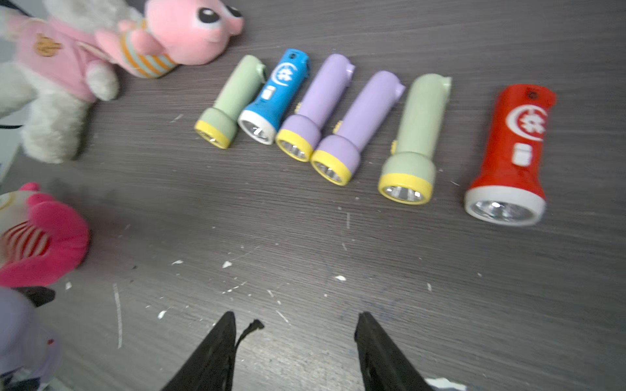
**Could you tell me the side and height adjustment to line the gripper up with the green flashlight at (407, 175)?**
right: 90 millimetres / up: 19 millimetres

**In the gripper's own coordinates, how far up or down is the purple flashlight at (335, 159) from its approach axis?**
up: 24 millimetres

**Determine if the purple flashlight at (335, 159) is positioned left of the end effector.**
no

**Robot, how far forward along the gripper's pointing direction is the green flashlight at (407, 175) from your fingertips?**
around 115 millimetres

